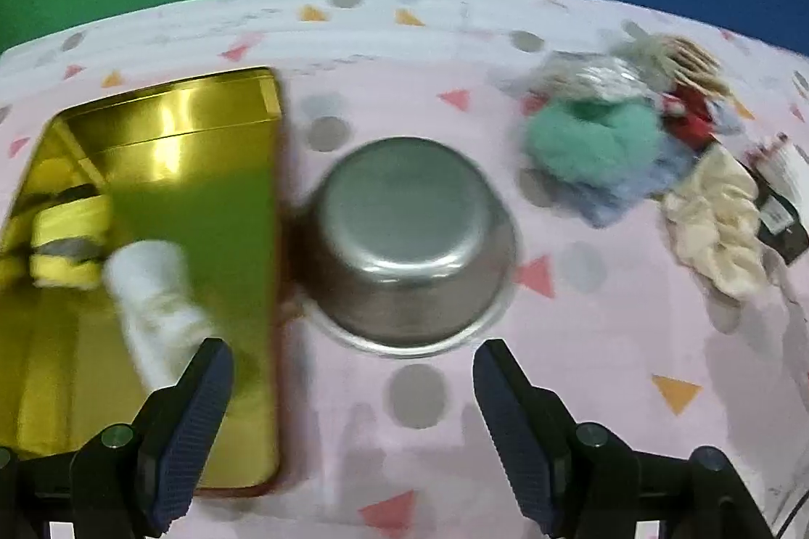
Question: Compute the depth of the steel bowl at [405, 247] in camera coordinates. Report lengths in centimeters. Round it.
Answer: Approx. 20 centimeters.

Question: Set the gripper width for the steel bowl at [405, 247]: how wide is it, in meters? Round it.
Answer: Approx. 0.11 meters.

